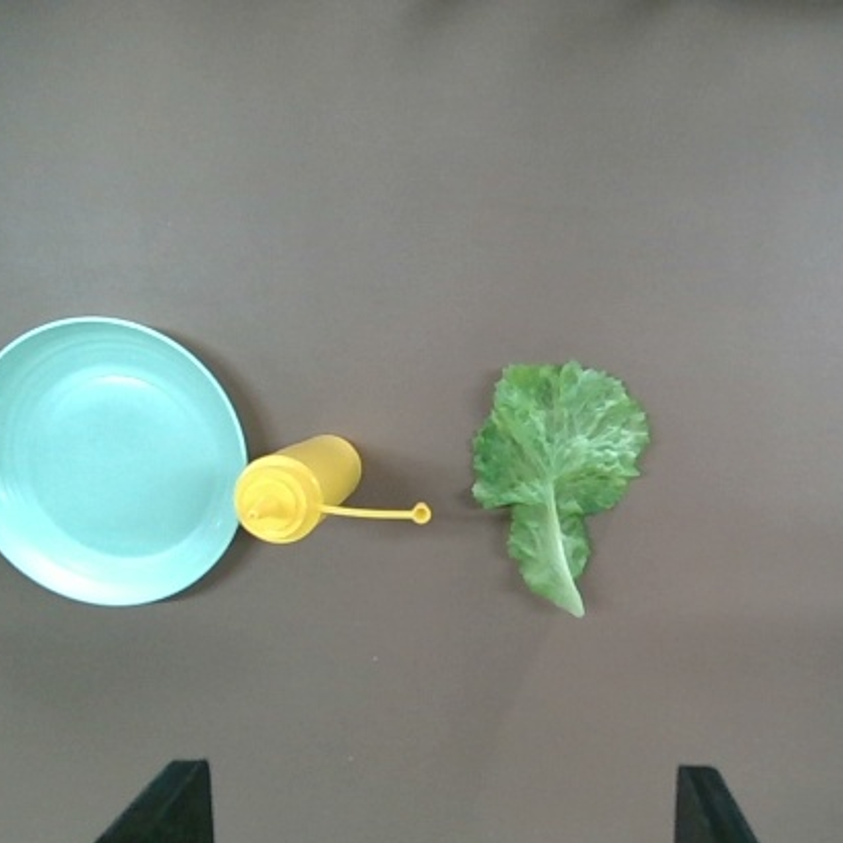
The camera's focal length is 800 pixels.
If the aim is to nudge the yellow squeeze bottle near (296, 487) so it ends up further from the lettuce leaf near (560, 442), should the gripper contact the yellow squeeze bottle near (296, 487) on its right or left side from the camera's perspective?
right
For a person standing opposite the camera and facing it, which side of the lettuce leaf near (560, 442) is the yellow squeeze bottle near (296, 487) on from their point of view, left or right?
right
